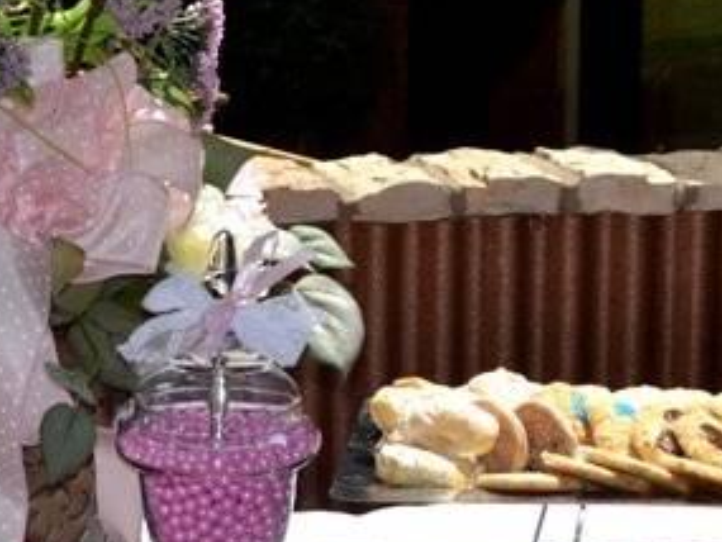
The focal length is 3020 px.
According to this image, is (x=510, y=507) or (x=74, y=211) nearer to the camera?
(x=74, y=211)

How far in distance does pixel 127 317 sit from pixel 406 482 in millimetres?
407

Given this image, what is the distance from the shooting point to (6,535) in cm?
244

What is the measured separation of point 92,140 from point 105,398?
0.66 m

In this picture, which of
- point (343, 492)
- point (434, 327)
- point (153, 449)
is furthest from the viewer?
point (434, 327)

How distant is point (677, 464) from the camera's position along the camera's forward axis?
9.14ft

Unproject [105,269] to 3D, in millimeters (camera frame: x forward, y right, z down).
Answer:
(2491, -210, -1)

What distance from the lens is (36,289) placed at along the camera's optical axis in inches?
97.1

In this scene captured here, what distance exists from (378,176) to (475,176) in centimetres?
13

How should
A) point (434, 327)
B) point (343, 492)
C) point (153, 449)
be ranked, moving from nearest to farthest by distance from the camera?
point (153, 449), point (343, 492), point (434, 327)

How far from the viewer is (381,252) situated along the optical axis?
157 inches

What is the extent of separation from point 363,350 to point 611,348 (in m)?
0.35

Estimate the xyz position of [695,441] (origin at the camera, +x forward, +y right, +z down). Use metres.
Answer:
(2.87, 0.32, 0.16)

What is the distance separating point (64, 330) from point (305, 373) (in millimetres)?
1466

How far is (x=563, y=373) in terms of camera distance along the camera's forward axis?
4105mm

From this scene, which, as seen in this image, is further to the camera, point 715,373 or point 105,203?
point 715,373

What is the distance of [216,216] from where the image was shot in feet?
8.54

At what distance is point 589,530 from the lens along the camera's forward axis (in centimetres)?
295

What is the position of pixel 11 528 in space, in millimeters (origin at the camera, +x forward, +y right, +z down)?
(2444, -280, 206)

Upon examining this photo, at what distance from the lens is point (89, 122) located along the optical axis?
2.47 meters

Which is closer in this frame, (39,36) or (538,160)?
(39,36)

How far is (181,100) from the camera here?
2.56 m

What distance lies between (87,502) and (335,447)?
1.50 metres
